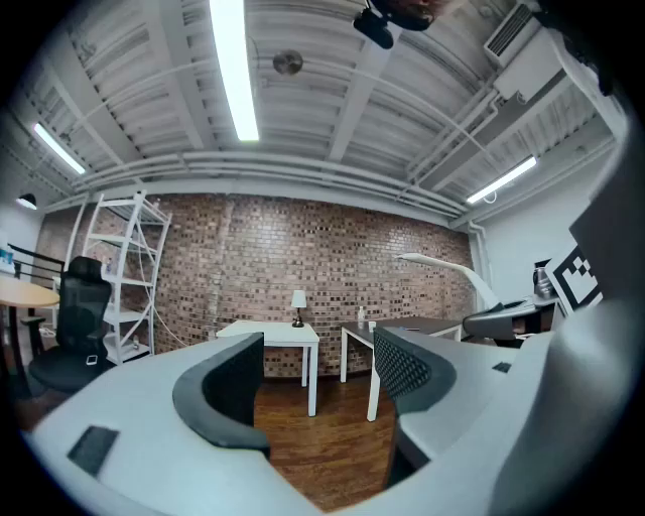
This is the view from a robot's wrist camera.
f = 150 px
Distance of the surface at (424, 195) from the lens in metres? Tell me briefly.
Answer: Estimated at 2.17 m.
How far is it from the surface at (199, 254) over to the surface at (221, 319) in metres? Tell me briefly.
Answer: Somewhere around 0.85 m.
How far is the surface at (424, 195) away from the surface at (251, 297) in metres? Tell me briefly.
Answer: About 3.02 m apart.
